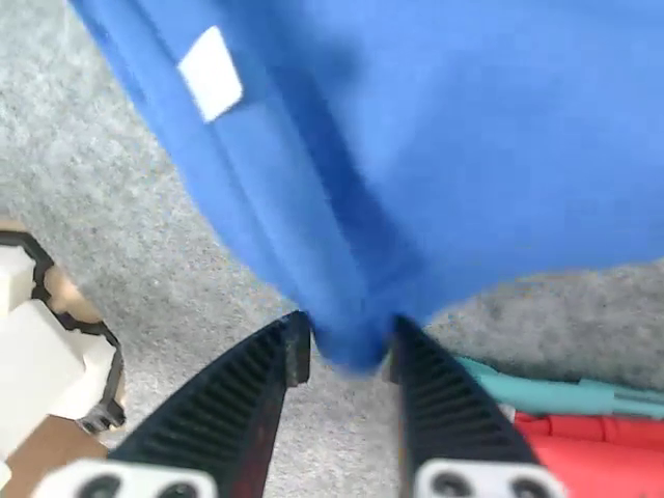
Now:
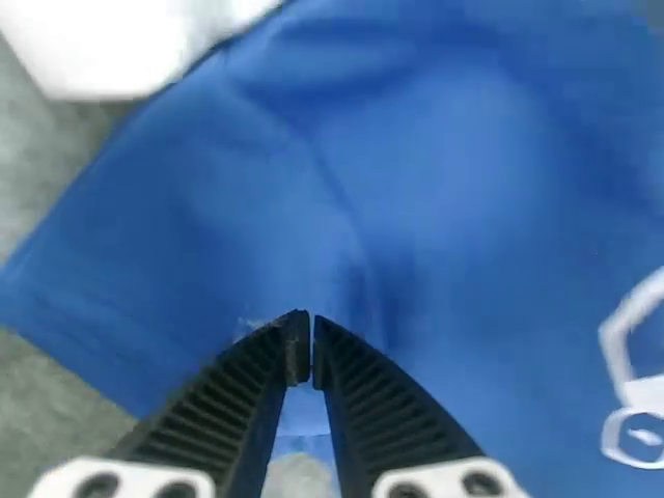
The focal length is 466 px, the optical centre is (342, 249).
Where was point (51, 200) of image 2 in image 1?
out of view
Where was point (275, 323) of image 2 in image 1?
on the gripper
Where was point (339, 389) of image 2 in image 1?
on the gripper
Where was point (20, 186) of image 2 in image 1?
out of view
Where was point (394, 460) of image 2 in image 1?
on the gripper
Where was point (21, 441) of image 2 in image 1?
out of view
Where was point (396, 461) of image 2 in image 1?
on the gripper
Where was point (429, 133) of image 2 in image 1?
out of view
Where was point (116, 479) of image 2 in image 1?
on the gripper
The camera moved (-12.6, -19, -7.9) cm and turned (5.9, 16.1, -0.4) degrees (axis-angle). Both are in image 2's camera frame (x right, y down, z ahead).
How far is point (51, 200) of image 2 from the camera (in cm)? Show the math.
Match in image 1: out of view, so can't triangulate
Depth: about 14.5 cm
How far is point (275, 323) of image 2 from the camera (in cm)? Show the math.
Match in image 1: it moves with the camera, so can't triangulate
Depth: about 12.6 cm
